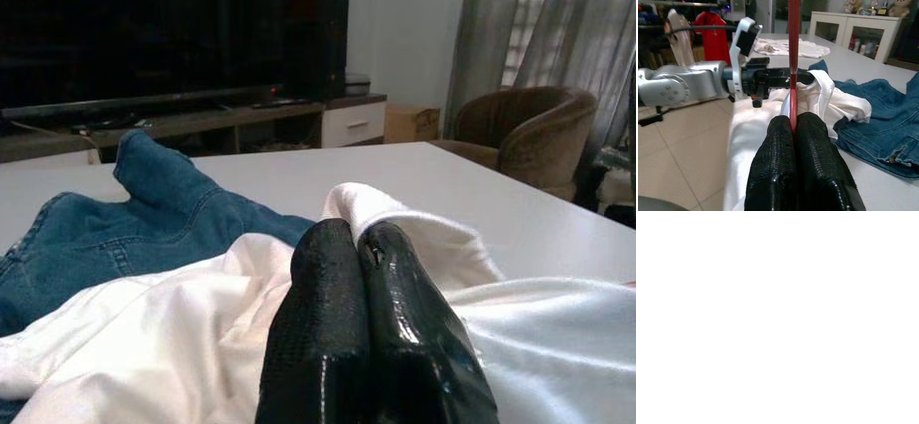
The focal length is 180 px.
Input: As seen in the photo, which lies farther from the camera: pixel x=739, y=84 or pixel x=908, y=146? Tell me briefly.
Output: Probably pixel x=908, y=146.
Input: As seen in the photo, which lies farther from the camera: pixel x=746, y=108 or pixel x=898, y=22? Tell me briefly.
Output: Probably pixel x=898, y=22.
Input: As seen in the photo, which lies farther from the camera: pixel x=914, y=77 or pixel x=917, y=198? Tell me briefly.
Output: Probably pixel x=914, y=77.
